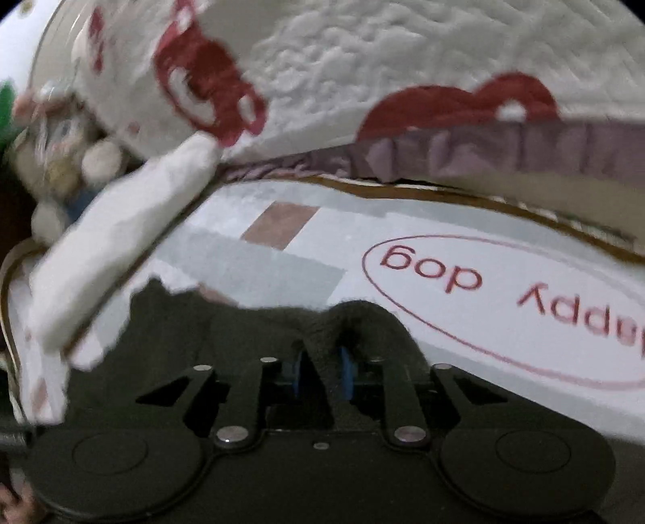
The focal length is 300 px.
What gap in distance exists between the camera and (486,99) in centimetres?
16.7

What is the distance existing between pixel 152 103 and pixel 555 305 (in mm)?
634

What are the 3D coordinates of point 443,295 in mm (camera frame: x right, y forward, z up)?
(85, 194, -13)

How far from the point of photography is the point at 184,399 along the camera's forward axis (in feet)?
0.22

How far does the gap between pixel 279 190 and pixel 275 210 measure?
0.128ft

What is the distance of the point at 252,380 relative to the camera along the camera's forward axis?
0.08m

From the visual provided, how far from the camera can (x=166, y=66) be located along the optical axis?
0.32 meters

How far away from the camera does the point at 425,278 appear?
0.21 m

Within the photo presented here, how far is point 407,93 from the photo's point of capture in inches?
8.04

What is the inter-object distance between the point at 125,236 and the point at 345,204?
29.1cm

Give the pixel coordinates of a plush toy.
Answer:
[65,148]

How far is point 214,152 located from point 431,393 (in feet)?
1.40

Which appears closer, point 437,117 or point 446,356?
point 446,356

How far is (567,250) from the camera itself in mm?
175

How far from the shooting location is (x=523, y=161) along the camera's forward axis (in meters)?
0.18

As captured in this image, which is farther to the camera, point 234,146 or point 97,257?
point 234,146

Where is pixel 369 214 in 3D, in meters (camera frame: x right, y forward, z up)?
(0.046, 0.272, 0.058)

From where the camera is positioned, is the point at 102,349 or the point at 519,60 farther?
the point at 102,349

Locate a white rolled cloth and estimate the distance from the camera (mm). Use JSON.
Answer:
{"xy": [120, 241], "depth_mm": 337}
